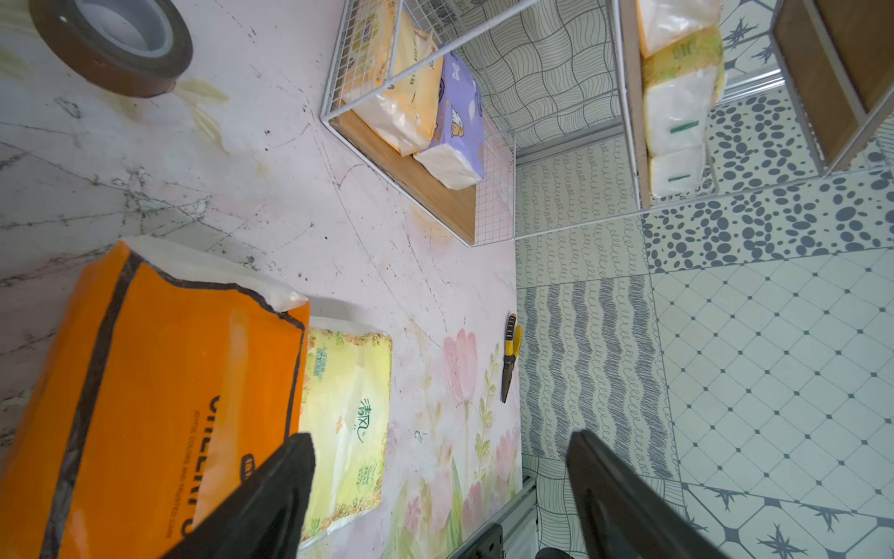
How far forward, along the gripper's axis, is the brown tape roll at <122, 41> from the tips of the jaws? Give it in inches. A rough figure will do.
That'd be 6in.

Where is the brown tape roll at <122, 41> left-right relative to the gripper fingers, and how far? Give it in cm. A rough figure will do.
For the brown tape roll at <122, 41>: 17cm left.

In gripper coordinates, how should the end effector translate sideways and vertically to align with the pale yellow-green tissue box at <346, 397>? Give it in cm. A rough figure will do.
Move 6cm left and 7cm down.

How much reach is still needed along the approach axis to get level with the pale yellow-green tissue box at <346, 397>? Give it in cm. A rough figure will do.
Roughly 9cm.

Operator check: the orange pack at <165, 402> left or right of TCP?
Going by the photo, left.

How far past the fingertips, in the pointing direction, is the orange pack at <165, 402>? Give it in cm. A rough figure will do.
2cm along the approach axis.

